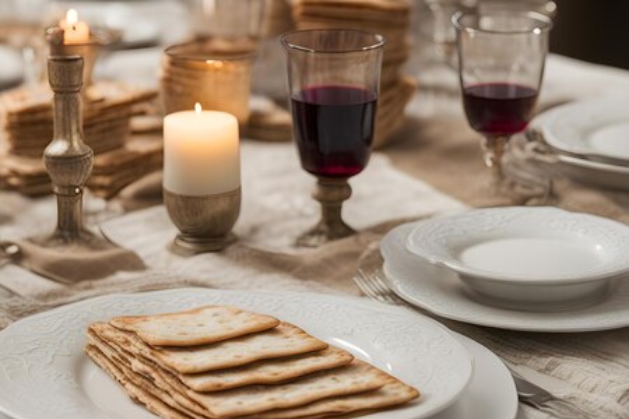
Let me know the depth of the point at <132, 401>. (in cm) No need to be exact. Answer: 101 cm.
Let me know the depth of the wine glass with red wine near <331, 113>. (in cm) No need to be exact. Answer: 128 cm.
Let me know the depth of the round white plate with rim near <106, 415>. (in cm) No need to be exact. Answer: 98 cm.
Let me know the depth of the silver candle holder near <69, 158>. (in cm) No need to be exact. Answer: 128 cm.
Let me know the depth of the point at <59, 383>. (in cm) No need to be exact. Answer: 102 cm.
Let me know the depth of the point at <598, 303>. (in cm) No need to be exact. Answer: 113 cm.
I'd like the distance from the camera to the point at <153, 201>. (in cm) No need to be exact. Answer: 139 cm.
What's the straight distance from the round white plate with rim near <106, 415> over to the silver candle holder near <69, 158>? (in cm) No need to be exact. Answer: 34 cm.
